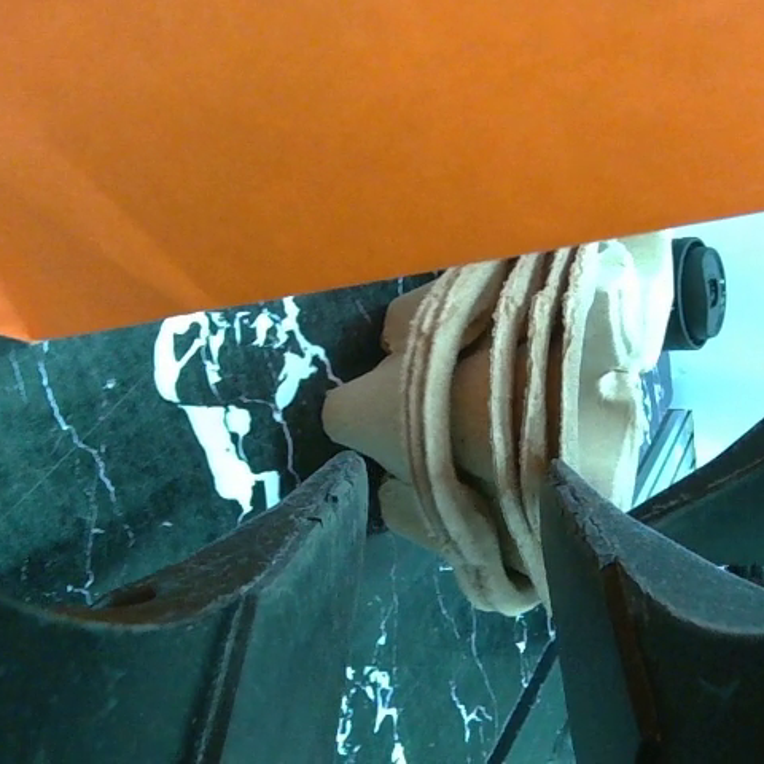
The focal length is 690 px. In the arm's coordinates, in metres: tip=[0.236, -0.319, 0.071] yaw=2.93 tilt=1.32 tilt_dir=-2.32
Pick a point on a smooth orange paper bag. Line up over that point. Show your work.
Smooth orange paper bag: at (93, 163)
Where the gripper would land: (250, 468)
Offset right in the image ~ -0.086 m
Offset up in the image ~ 0.036 m
Image right, in the arm's axes = (cos(yaw), sin(yaw)) = (cos(2.93), sin(2.93)) = (-0.978, 0.210)
Image up, in the arm's axes = (-sin(yaw), cos(yaw)) = (-0.210, -0.978)
Move = offset right * image right + offset up * image up = -0.086 * (-0.978, 0.210) + 0.036 * (-0.210, -0.978) = (0.077, -0.053) m
Goal = tip + move = (0.236, -0.319) + (0.077, -0.053) = (0.313, -0.372) m
Length of the move = sqrt(0.077**2 + (-0.053)**2) = 0.093 m
Lined up before moving (within 0.02 m)? 0.093 >= 0.02, so no
